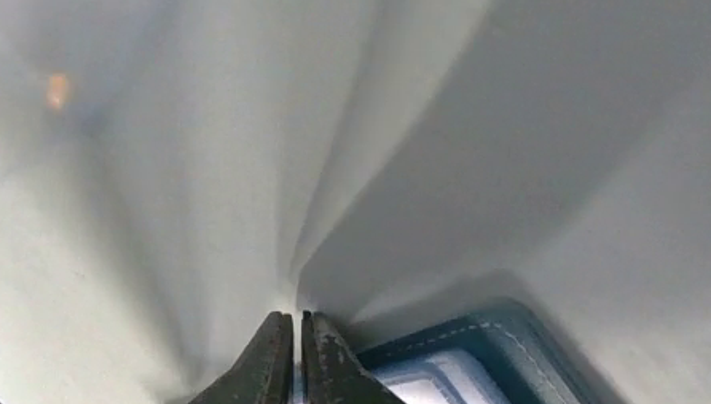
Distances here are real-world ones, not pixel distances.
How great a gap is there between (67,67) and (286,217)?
0.191 feet

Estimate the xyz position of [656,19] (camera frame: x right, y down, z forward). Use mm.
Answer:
(33, -20, 80)

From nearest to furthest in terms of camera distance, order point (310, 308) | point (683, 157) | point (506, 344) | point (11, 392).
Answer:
point (683, 157)
point (506, 344)
point (310, 308)
point (11, 392)

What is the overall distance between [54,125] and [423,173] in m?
0.096

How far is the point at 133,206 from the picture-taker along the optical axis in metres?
0.158

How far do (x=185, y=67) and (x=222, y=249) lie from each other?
0.042 meters

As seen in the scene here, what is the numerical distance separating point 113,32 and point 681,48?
9.6cm

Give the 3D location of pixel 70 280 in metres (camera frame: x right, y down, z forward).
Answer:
(-0.086, 0.023, 0.198)

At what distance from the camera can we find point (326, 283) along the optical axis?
0.135 meters

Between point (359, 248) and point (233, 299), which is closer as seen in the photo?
point (359, 248)

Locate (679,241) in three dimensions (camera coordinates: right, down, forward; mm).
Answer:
(42, 5, 92)

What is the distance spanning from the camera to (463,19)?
91 mm

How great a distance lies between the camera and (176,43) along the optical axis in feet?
0.397

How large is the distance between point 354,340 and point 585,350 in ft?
0.154

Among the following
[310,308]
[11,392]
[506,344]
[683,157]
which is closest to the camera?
[683,157]

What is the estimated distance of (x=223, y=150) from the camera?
0.130 meters

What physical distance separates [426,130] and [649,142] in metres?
0.030

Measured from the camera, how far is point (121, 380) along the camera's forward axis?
8.63 inches

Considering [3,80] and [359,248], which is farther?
[3,80]

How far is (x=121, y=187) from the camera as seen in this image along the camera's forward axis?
15.6cm

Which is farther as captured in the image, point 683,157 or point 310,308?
point 310,308

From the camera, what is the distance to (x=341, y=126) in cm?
11.1

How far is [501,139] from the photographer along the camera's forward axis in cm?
9.8
